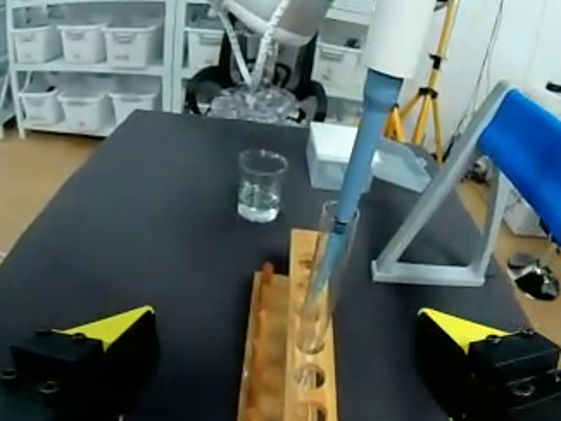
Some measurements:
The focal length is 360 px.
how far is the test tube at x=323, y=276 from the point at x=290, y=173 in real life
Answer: Roughly 42.4 cm
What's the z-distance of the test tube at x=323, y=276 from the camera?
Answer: Roughly 21.5 cm
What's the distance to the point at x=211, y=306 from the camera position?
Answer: Roughly 38.0 cm
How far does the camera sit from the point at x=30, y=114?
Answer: Roughly 193.1 cm
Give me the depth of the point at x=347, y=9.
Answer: Roughly 161.6 cm
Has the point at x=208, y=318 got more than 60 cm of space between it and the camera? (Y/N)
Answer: N
